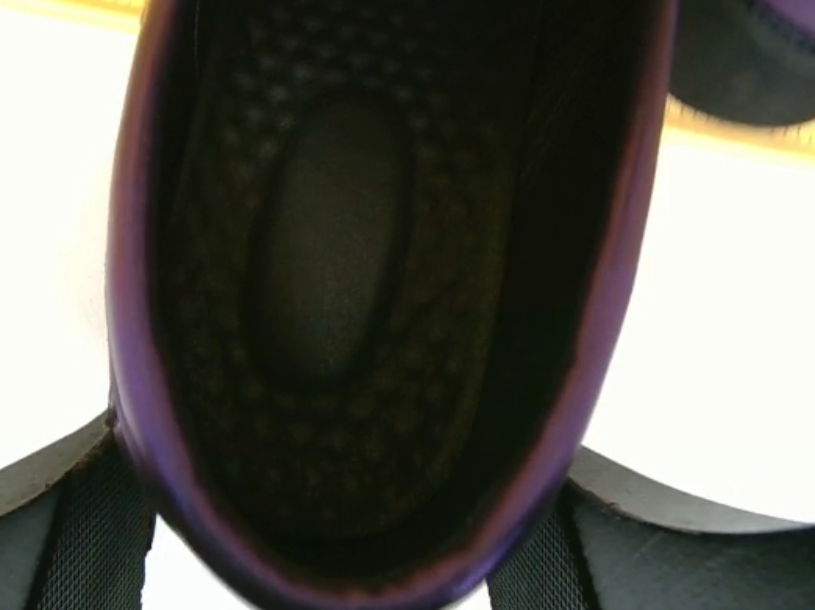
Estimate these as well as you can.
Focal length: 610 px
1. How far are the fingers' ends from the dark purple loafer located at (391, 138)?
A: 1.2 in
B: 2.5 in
B
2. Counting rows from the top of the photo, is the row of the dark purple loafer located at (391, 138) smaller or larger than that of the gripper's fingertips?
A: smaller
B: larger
A
